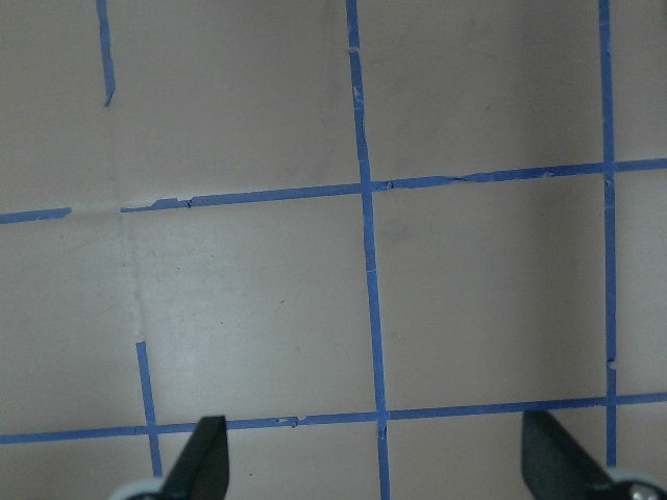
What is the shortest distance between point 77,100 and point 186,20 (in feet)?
0.448

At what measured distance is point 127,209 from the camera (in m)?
0.500

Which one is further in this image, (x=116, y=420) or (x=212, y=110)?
(x=116, y=420)

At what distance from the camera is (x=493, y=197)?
1.597 feet

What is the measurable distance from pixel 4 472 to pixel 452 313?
52.7cm

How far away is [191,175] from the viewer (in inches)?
19.43

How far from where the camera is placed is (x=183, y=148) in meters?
0.491

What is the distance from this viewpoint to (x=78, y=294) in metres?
0.511

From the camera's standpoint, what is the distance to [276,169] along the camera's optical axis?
1.608 ft

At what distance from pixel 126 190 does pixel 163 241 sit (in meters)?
0.064

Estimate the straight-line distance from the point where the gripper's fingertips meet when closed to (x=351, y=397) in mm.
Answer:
369

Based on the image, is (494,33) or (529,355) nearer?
(494,33)

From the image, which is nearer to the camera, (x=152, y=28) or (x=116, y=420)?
(x=152, y=28)

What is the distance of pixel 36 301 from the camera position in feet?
1.685

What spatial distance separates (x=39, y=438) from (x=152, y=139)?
35.3 centimetres

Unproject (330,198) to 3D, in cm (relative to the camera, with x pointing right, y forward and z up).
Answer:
(-0.5, 49.2, 5.3)

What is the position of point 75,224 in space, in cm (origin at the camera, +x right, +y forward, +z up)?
(-27.0, 50.3, 2.7)

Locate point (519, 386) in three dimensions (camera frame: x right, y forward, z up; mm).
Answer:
(193, 508, -144)

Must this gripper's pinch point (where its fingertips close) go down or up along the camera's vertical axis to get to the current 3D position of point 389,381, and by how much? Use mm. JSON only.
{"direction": "down", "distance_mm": 82}

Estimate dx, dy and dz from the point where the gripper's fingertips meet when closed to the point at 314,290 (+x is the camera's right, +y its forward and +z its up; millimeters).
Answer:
(-34, 343, 16)

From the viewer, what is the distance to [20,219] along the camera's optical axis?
504 millimetres

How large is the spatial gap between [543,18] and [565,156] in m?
0.135

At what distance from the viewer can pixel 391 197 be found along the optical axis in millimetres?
490

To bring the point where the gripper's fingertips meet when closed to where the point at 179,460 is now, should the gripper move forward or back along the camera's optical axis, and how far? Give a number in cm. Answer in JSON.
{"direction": "back", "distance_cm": 4.0}

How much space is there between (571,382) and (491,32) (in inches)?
14.34
